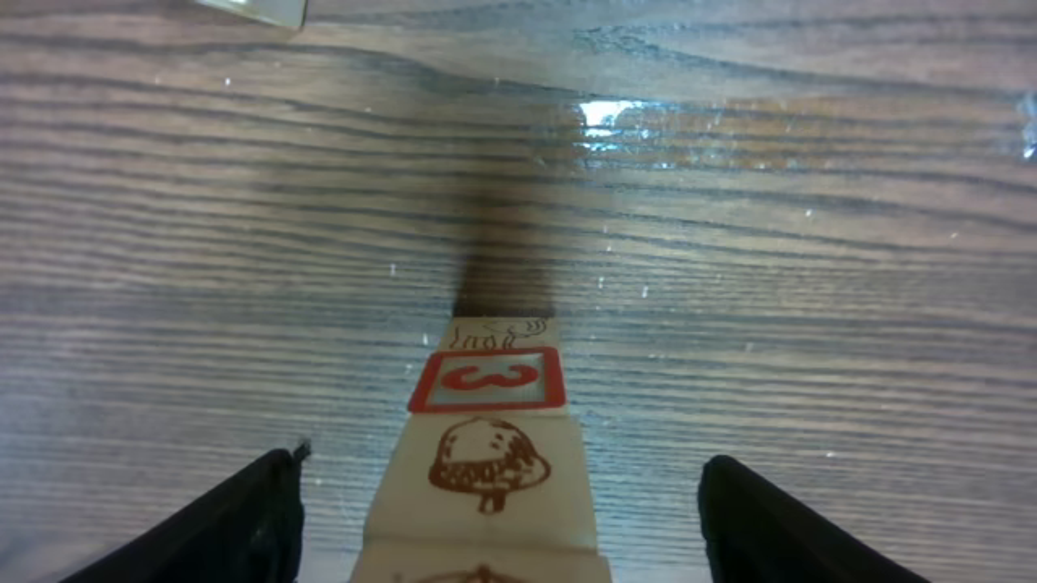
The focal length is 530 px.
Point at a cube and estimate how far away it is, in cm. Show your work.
Location: (483, 480)
Opposite edges: (383, 476), (589, 484)
Apparent size = sqrt((589 - 383)^2 + (484 - 476)^2) = 206 px
Physical size ≈ 3.1 cm
Depth = focal length * physical size / apparent size = 530 * 3.1 / 206 = 8.0 cm
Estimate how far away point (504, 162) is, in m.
0.142
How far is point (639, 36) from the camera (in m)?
0.133
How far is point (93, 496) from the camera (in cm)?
17.4
